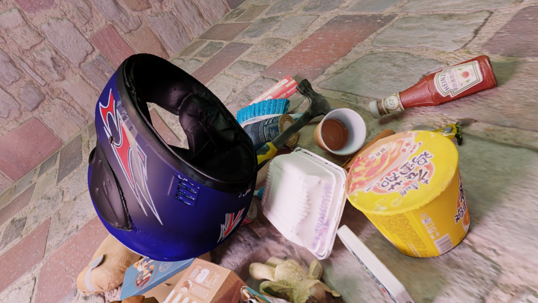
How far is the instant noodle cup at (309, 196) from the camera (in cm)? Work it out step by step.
Edges: (315, 153), (290, 241)
Physical span ≈ 14.0 cm
Span in the image = √((315 − 290)² + (241 − 153)²) = 91 px
Focal length ≈ 390 px
Distance = focal length × physical span ÷ span in the image = 390 × 14.0 ÷ 91 = 60.0 cm
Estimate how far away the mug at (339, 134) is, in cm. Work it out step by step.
Edges: (314, 131), (366, 131)
Physical span ≈ 9.5 cm
Span in the image = 366 − 314 = 52 px
Distance = focal length × physical span ÷ span in the image = 390 × 9.5 ÷ 52 = 71.2 cm
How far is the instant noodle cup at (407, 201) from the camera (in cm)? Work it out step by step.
Edges: (409, 130), (409, 256)
Physical span ≈ 15.9 cm
Span in the image = 256 − 130 = 126 px
Distance = focal length × physical span ÷ span in the image = 390 × 15.9 ÷ 126 = 49.2 cm
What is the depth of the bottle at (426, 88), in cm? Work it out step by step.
Edges: (370, 110), (493, 69)
Physical span ≈ 22.7 cm
Span in the image = √((493 − 370)² + (110 − 69)²) = 130 px
Distance = focal length × physical span ÷ span in the image = 390 × 22.7 ÷ 130 = 68.1 cm
